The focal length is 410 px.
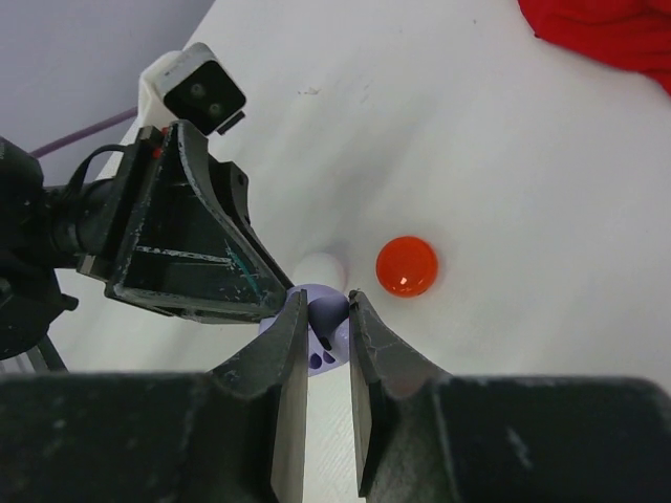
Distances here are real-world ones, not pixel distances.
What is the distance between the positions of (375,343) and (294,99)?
407 millimetres

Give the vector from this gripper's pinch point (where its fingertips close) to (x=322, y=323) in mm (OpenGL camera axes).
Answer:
(-3, -8, 8)

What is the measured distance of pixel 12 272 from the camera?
9.54 inches

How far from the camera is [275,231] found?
0.407 metres

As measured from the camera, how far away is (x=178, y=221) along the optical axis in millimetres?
211

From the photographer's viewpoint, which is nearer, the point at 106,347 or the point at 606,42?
the point at 606,42

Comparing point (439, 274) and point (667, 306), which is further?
point (439, 274)

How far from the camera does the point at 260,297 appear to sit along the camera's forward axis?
0.601 ft

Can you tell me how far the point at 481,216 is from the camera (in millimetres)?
319

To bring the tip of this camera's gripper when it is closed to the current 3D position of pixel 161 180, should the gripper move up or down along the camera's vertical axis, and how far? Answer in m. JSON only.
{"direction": "up", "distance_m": 0.054}

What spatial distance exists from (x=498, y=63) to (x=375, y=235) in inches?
7.19

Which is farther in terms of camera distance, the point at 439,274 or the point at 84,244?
the point at 439,274

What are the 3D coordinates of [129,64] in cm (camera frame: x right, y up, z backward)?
(-29.9, 27.4, -58.9)

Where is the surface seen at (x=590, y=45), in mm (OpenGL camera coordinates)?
(190, 155, -302)

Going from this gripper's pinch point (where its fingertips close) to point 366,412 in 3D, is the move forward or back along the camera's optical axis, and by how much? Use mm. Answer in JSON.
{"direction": "back", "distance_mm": 82}

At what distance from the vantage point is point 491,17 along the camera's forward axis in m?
0.367

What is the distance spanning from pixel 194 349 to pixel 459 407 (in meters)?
0.415

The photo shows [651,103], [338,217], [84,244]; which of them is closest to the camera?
[84,244]

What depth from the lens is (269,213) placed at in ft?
1.371

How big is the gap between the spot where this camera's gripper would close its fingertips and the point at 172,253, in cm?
9.3

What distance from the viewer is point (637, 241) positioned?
26.7 cm

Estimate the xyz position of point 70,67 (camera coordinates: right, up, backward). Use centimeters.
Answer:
(-35.4, 24.8, -54.1)

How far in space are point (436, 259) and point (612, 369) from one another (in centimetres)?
13.3

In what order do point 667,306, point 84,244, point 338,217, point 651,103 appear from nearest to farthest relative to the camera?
point 84,244 < point 667,306 < point 651,103 < point 338,217

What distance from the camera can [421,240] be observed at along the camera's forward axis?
1.045ft

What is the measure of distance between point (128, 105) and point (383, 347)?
0.663 meters

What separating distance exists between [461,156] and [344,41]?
0.669ft
